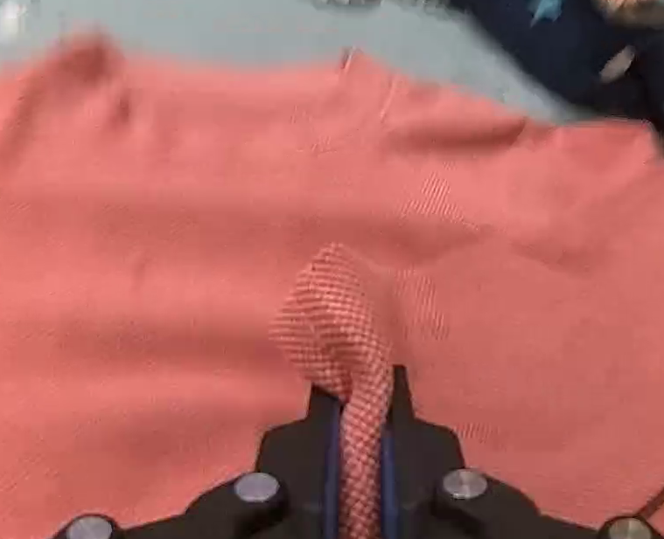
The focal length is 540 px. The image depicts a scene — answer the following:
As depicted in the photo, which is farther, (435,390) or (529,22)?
(529,22)

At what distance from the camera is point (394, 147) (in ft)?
0.725

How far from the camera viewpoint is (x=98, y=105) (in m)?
0.184

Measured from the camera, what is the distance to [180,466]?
12.3 cm

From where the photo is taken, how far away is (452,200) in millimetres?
212

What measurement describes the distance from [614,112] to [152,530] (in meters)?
0.378

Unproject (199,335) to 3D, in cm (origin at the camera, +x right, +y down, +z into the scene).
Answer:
(-3.7, 1.9, 14.6)

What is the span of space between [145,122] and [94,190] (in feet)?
0.128

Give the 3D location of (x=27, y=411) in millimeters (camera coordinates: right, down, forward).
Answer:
(-78, 37, 118)

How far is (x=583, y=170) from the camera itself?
253 millimetres

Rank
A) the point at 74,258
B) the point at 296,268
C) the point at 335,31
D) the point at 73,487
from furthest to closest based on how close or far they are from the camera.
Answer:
1. the point at 335,31
2. the point at 296,268
3. the point at 74,258
4. the point at 73,487

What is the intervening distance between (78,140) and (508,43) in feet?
0.906

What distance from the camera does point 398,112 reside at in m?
0.232

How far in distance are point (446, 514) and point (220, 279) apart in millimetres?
105

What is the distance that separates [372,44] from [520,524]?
0.269 meters

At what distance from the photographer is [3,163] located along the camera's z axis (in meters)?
0.157

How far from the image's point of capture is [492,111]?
0.852 feet

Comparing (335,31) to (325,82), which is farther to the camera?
(335,31)

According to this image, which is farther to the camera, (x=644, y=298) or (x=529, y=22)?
(x=529, y=22)

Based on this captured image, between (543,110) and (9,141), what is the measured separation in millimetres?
282

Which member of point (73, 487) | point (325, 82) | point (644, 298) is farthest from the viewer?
point (325, 82)

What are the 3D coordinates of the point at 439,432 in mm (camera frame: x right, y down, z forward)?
(20, 30, 95)

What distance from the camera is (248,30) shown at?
25.5cm
